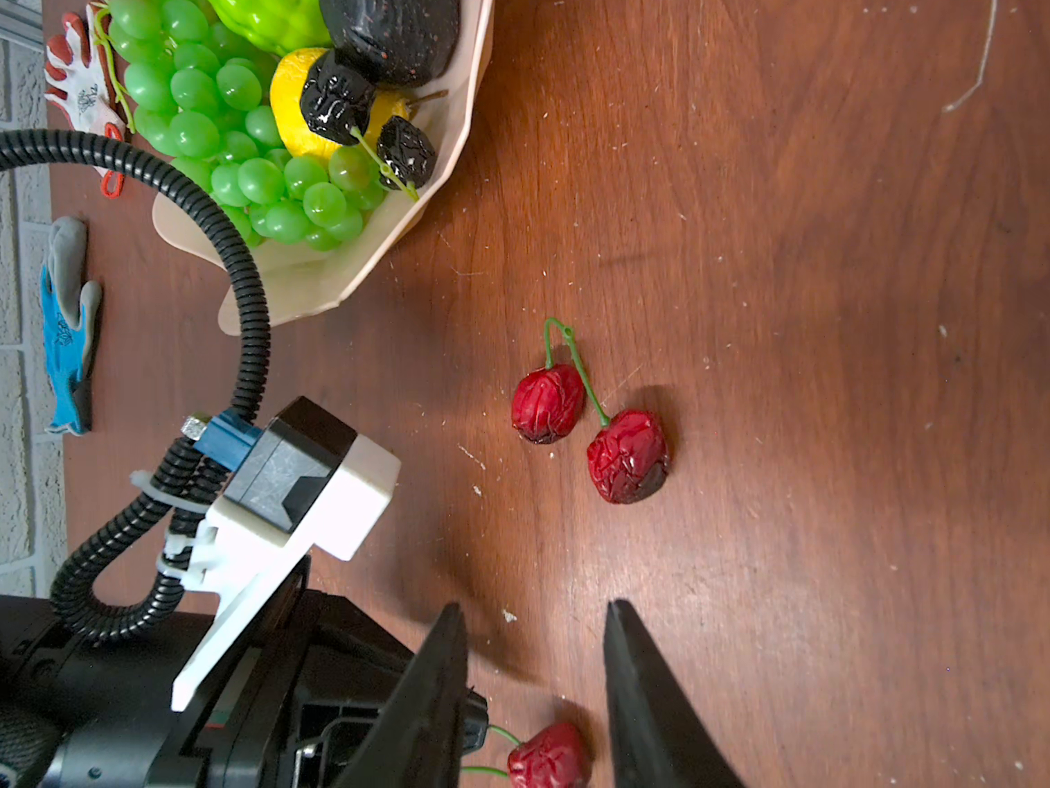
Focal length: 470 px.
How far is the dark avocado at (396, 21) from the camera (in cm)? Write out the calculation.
Actual size: about 5.3 cm
Edges: (325, 21), (459, 21)
Apparent size = 459 - 325 = 134 px
Distance = focal length * actual size / apparent size = 470 * 5.3 / 134 = 18.6 cm
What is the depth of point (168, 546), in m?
0.15
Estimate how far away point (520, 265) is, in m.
0.21
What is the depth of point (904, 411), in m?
0.14
